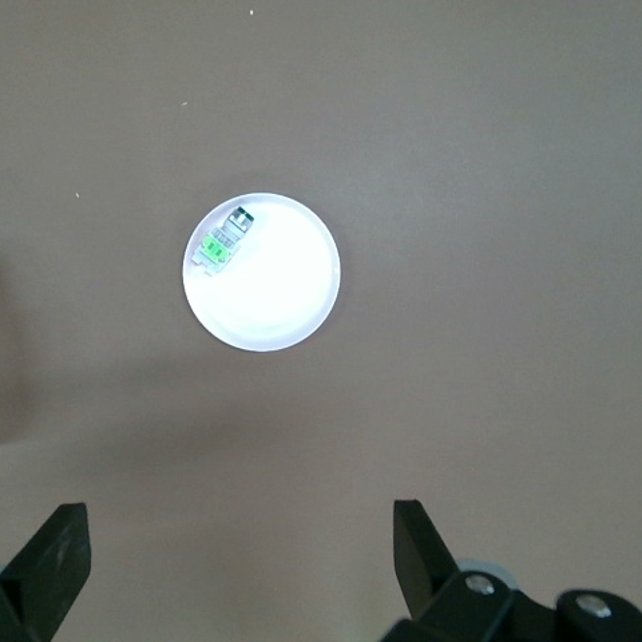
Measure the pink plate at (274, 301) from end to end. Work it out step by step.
Physical size ≈ 18.7 cm
Edges: (261, 193), (261, 352)
Size in pixels = 352 - 193 = 159 px
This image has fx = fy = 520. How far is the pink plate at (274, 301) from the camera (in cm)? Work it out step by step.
Distance from the camera = focal length · physical size / size in pixels = 520 · 18.7 / 159 = 61.2 cm
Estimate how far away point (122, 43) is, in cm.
59.7
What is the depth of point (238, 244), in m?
0.615
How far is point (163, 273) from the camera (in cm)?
62.5
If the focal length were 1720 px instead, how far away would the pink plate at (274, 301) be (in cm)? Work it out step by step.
Distance from the camera = focal length · physical size / size in pixels = 1720 · 18.7 / 159 = 202.3 cm
